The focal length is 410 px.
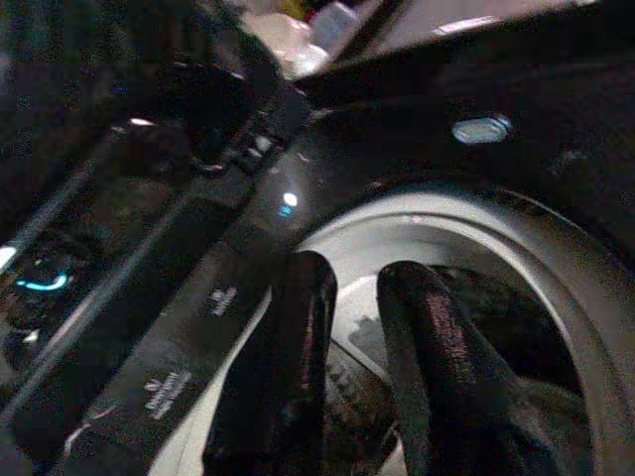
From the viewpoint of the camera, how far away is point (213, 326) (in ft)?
1.50

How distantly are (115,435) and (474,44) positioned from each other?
477 millimetres

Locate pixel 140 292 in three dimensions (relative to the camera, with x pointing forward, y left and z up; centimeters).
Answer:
(39.6, 17.8, -5.3)

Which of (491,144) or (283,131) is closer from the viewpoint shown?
(491,144)

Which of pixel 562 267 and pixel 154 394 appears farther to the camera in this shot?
pixel 154 394

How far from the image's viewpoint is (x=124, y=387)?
16.03 inches

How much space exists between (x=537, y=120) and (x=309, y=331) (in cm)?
25.1

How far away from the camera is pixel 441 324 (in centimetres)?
7.0

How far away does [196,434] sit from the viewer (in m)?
0.46

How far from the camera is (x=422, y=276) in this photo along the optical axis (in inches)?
3.39

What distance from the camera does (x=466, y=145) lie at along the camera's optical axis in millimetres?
304

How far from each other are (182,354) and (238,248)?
0.13 metres

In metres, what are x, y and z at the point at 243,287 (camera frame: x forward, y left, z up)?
(0.465, 0.090, -0.056)

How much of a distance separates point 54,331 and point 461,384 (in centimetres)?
39.9

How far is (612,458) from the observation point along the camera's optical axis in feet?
0.73

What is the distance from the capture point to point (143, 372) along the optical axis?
0.42m

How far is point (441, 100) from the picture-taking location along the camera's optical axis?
30.6 centimetres

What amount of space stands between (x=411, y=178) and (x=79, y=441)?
0.40 meters

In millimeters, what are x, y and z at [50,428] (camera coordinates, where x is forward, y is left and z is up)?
(365, 247, -173)

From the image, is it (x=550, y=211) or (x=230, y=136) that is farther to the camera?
(x=230, y=136)

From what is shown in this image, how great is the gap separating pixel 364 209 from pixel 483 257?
12.3cm
